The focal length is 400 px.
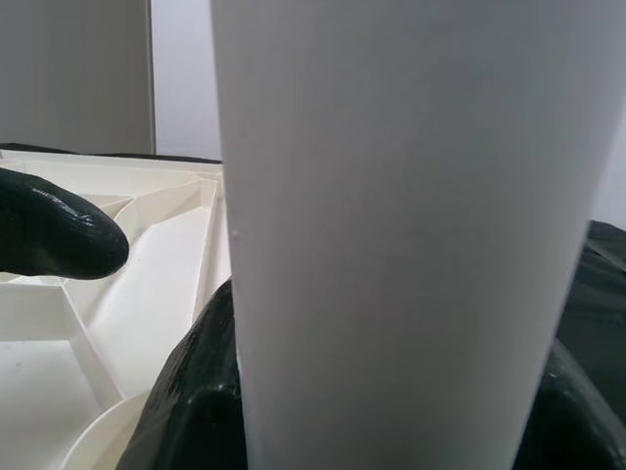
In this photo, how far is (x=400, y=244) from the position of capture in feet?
0.163

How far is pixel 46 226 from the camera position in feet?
0.337

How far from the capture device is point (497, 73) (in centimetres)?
4.3

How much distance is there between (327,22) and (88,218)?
0.294ft

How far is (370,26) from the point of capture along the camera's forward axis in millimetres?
43

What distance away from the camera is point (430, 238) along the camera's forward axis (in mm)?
49

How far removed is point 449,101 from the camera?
4.4 cm

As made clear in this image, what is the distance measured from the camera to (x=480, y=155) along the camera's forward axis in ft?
0.151

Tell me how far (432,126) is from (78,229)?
0.096 m

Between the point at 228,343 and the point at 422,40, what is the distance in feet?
0.166

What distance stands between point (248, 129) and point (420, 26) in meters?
0.024

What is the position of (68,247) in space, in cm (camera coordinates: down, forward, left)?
(0.5, 10.4, 6.4)

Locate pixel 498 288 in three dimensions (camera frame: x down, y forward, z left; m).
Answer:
(0.008, 0.053, -0.025)

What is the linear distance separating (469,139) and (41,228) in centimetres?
10.6

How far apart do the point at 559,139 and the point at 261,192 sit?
0.124 ft

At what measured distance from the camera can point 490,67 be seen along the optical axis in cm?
4.3

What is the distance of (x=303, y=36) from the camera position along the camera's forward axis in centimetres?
4.5

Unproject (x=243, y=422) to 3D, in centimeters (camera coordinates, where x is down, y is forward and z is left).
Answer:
(2.9, 6.0, 1.1)
